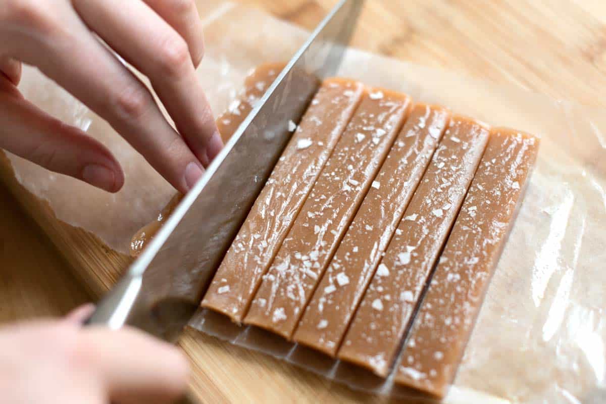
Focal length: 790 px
estimated width of the caramel candy at (466,263): 0.019m.
the caramel candy at (466,263) z distance from camera: 0.281m.
